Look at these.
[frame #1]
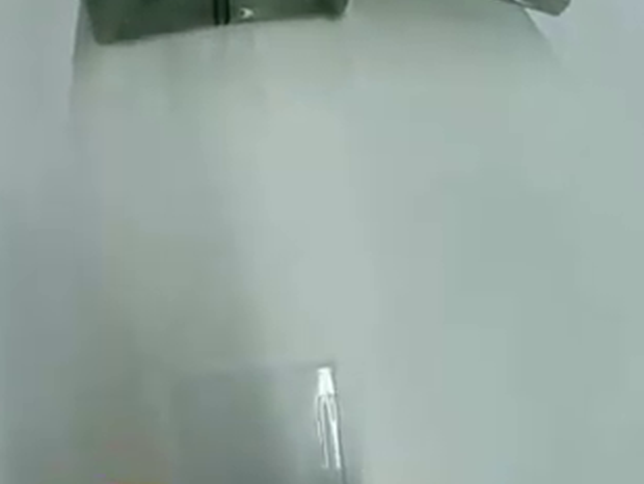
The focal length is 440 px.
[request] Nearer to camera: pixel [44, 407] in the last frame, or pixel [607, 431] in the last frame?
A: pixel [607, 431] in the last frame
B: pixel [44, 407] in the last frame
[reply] B
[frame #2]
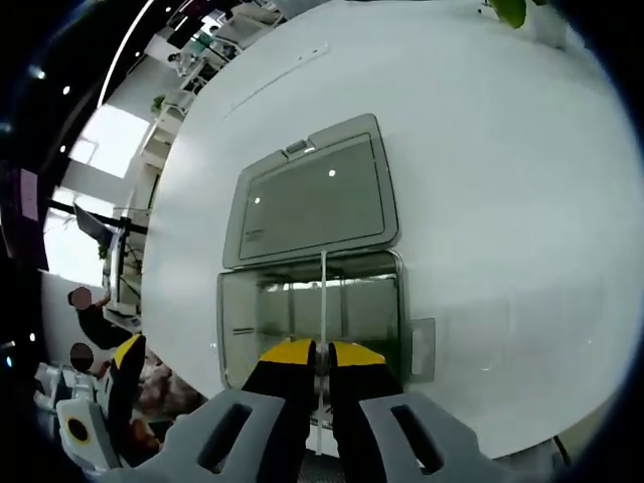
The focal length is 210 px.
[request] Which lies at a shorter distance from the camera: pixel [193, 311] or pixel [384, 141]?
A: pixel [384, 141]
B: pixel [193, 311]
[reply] A
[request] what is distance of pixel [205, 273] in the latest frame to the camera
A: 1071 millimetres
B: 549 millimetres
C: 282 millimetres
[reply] C
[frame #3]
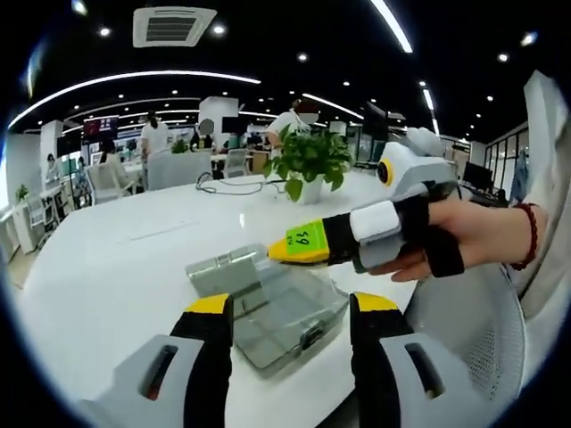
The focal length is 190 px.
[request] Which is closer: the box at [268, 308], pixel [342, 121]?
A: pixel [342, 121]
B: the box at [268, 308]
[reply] B
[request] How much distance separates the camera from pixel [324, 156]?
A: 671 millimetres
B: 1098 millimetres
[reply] A
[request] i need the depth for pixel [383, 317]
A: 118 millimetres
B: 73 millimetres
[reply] B
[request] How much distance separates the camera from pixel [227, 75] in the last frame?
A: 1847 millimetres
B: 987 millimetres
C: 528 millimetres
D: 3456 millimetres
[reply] D
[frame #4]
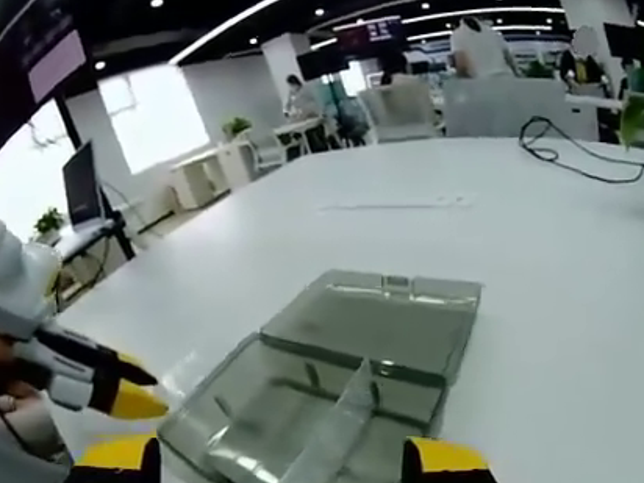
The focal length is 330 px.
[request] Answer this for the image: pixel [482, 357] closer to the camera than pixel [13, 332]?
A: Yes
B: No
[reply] B
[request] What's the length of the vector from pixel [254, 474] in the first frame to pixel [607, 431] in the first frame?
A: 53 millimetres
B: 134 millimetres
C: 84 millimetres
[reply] B
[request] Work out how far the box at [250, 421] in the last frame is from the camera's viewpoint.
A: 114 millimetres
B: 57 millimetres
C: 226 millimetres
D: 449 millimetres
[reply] C
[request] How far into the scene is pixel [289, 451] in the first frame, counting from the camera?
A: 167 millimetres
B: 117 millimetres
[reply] B
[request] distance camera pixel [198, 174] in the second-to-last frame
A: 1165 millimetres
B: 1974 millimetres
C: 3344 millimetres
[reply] A
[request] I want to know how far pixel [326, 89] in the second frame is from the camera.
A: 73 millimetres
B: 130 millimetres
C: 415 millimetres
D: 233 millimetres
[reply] D
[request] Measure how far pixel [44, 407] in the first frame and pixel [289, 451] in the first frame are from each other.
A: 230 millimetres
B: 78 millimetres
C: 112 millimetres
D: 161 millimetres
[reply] B
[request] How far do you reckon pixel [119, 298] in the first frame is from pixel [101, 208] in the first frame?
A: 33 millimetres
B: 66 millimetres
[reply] A
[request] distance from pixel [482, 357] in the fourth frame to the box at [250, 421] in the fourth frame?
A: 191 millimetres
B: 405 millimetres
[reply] A
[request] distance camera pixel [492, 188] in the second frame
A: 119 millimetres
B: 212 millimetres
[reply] A
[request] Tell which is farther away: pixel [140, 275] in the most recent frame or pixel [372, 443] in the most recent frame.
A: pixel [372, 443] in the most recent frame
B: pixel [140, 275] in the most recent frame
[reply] B
